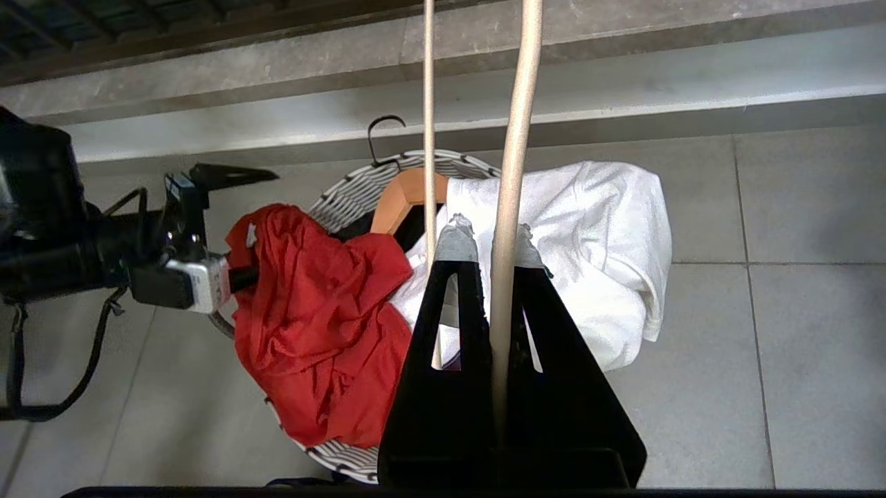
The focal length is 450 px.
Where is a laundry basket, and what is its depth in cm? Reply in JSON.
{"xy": [349, 199], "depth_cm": 59.6}
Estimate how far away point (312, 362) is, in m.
0.422
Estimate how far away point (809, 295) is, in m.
0.669
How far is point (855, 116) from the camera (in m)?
0.706
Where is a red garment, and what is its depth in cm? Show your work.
Location: (321, 339)
Edges: (317, 444), (319, 226)
Span in the image = √((319 − 317)² + (444 − 226)²) = 218 px
Physical span ≈ 21.6 cm
Depth = focal length × physical span / span in the image = 450 × 21.6 / 218 = 44.6 cm
